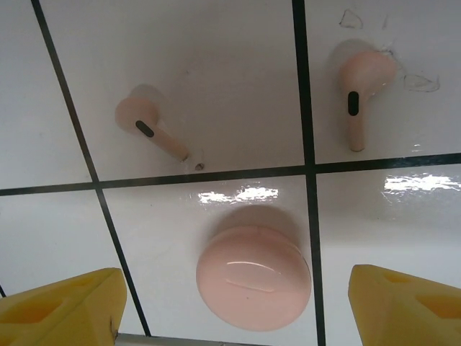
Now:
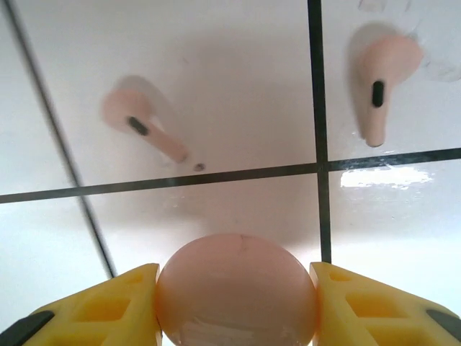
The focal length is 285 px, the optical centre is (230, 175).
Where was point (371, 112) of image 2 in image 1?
[350, 119]
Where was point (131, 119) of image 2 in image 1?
[139, 123]
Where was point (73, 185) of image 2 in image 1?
[92, 180]
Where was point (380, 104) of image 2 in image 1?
[356, 113]
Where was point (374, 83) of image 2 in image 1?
[349, 93]
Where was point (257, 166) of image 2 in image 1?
[251, 166]
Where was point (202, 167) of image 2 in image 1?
[201, 167]
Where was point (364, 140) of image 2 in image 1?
[347, 145]
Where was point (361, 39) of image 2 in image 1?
[342, 53]
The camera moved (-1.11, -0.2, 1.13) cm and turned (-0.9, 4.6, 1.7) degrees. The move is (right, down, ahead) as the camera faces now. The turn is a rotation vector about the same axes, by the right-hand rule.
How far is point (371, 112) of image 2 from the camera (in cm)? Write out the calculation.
Same point in image 1: (350, 119)
Lens distortion: small
With the camera's turn undone = (350, 119) rotated by (0.9, -4.6, -1.7) degrees = (323, 113)
Disparity in x = 323 - 371 = -48 px
Pixels from centre = 323 - 230 = 93 px
Depth = (focal length · move right - pixels from centre · move ahead) / disparity = (285 · (-1.11) - 93 · 1.13) / (-48) = (-316.35 - 105.09) / (-48) = -421.44 / (-48) = 8.8 cm
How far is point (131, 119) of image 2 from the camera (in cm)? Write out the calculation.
Same point in image 1: (139, 123)
Lens distortion: small
With the camera's turn undone = (139, 123) rotated by (0.9, -4.6, -1.7) degrees = (111, 120)
Disparity in x = 111 - 131 = -20 px
Pixels from centre = 111 - 230 = -119 px
Depth = (focal length · move right - pixels from centre · move ahead) / disparity = (285 · (-1.11) - (-119) · 1.13) / (-20) = (-316.35 - (-134.47)) / (-20) = -181.88 / (-20) = 9.1 cm
